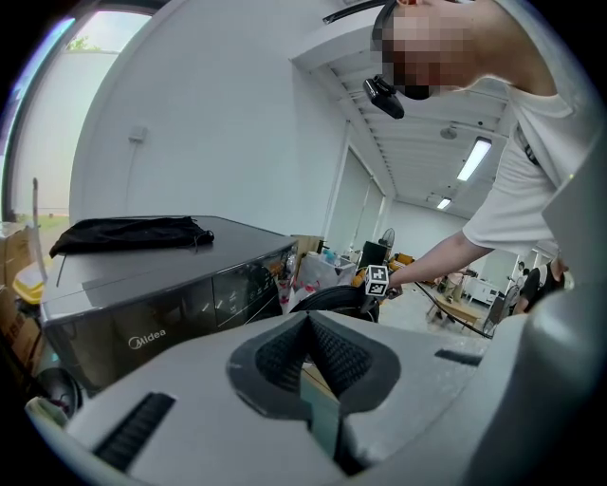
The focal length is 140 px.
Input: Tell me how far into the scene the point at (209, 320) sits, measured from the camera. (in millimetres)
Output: Somewhere near 169 millimetres.
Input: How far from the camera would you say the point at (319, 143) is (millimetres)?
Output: The camera is 1445 millimetres from the point at (319, 143).
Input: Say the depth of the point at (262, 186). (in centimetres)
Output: Estimated at 111.3 centimetres.
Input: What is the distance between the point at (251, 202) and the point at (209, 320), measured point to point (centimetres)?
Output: Roughly 104.7 centimetres in a straight line.
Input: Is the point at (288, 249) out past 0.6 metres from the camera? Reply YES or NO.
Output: NO
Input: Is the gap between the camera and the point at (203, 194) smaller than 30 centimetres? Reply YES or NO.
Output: NO
